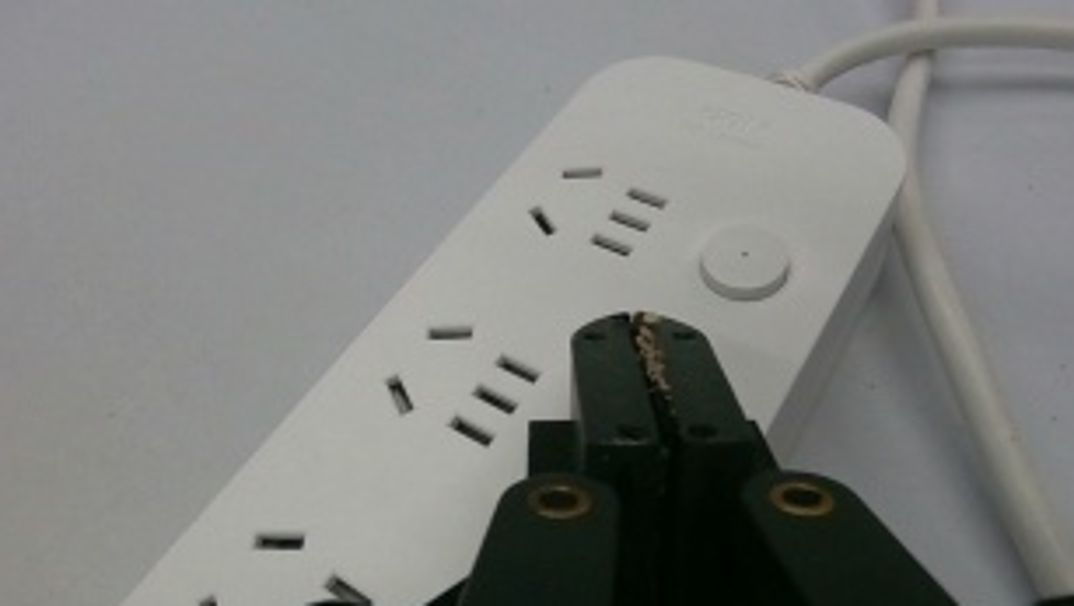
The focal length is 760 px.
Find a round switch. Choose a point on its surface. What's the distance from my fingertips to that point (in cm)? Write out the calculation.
Where the fingertips would meet: pixel (625, 408), depth ≈ 11.2 cm
Round switch: pixel (743, 264), depth ≈ 12.6 cm
Ahead = object depth - fingertip depth = 12.6 - 11.2 = 1.4 cm
Right of the fingertips ≈ 2.1 cm
Down from the fingertips ≈ -2.3 cm
Distance = √(ahead² + right² + down²) = √(1.4² + 2.1² + (-2.3)²) = 3.4 cm
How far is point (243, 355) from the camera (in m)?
0.17
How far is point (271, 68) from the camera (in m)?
0.24
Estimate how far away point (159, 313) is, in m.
0.18
